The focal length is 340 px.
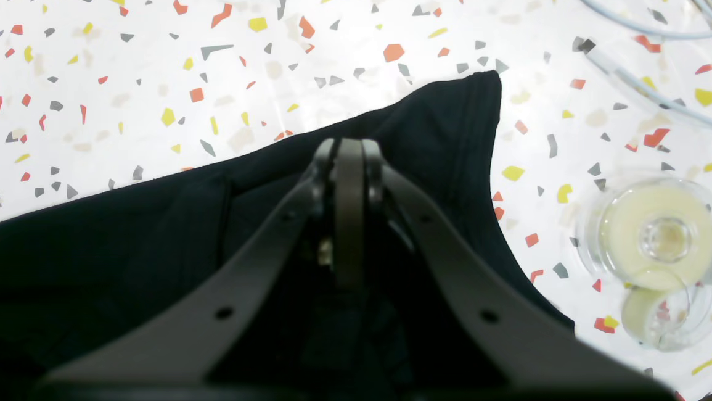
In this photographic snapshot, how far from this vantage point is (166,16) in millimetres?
236

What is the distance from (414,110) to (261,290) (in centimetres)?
17.0

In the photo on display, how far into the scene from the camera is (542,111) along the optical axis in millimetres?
216

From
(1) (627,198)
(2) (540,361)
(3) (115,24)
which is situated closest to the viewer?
(2) (540,361)

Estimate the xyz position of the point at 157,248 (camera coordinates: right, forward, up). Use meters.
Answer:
(-0.124, 0.210, -0.030)

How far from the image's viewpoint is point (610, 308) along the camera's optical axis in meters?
0.21

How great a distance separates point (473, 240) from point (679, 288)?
0.374ft

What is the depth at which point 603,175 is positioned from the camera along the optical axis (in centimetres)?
21.1

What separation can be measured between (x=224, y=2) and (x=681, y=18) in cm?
30.2

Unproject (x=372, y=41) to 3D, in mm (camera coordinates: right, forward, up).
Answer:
(11, 226, 107)

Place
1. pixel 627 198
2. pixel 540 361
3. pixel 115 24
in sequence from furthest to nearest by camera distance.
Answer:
pixel 115 24 > pixel 627 198 > pixel 540 361

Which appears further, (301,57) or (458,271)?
(301,57)

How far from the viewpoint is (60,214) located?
8.54 inches

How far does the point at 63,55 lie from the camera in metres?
0.24

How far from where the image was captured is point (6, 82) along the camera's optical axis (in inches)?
9.56

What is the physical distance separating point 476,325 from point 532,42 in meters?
0.23

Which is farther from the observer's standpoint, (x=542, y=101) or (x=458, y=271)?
(x=542, y=101)

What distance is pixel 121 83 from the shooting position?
23.6 cm

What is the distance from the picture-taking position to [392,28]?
225 millimetres

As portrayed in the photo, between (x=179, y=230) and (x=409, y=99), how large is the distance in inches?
6.52

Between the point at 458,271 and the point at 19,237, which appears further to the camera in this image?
the point at 19,237

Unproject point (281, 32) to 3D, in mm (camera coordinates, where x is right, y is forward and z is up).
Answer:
(-51, 230, 116)

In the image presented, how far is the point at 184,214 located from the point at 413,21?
7.69 inches
